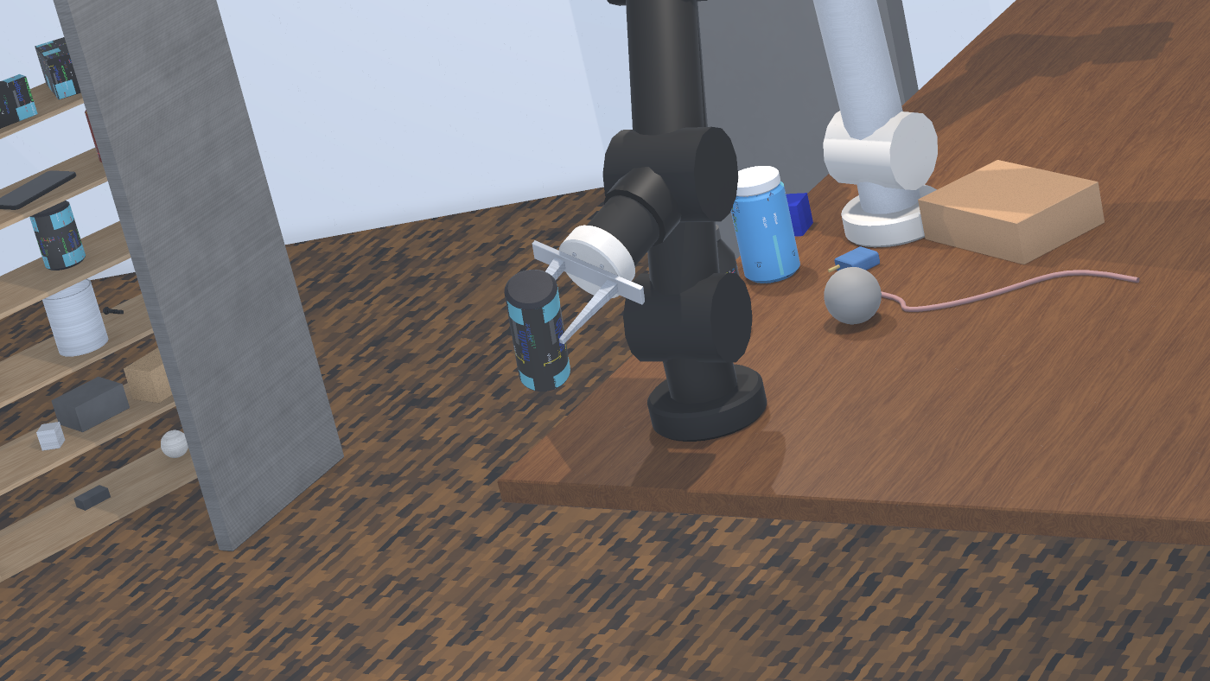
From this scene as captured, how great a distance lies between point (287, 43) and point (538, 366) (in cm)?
343.5

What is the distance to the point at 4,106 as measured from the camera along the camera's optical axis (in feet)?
16.48

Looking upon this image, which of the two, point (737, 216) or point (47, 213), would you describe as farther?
point (47, 213)

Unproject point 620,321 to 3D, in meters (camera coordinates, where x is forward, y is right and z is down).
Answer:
(5.627, 0.029, -0.037)

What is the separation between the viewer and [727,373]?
3.22 m

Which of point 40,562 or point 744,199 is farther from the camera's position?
point 40,562

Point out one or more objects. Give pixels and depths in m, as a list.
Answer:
- plug (856, 259): 3.545 m
- can (537, 330): 2.902 m

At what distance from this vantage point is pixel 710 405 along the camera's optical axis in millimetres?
3205

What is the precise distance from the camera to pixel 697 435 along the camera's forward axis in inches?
126.17

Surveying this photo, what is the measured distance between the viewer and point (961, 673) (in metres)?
4.16

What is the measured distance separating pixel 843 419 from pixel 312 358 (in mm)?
2189

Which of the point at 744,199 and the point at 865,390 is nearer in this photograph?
the point at 865,390

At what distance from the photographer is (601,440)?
3.27 metres

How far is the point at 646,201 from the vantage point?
300.2cm

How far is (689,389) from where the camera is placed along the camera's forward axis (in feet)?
10.54

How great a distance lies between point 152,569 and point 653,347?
2.07m

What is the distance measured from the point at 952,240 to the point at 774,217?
219mm

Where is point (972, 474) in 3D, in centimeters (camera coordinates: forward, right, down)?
(299.7, 37.7, 13.7)
